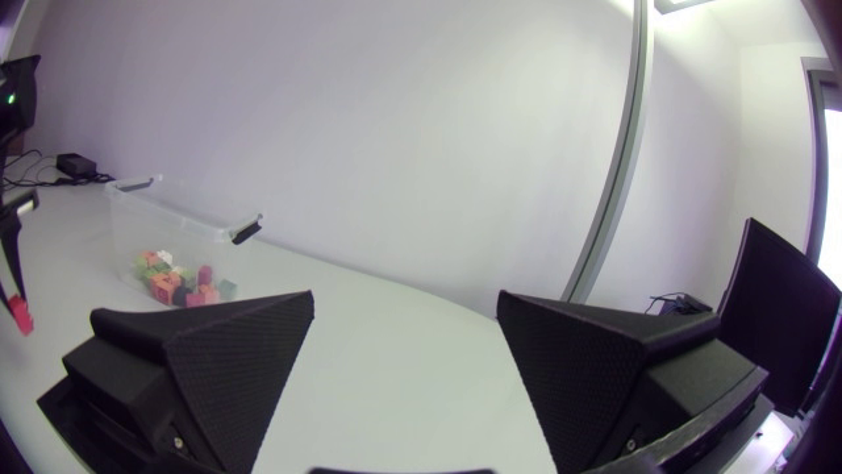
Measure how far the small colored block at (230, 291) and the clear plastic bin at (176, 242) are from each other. 154 mm
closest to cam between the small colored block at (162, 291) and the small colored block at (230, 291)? the small colored block at (162, 291)
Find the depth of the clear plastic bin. 338 mm
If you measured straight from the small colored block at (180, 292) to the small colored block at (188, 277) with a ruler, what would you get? 43 mm
